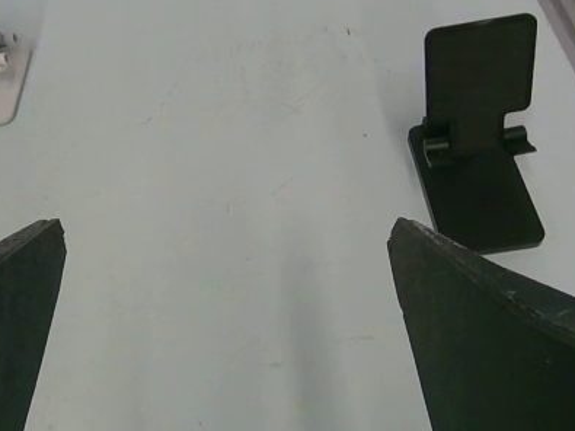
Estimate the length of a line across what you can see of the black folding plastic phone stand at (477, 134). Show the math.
Real size: about 8.9 cm
Edges: (409, 137), (525, 133)
Size in pixels = sqrt((525 - 409)^2 + (137 - 133)^2) = 116 px
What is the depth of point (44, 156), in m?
0.529
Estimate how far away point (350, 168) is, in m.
0.458
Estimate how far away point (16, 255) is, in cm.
11.9
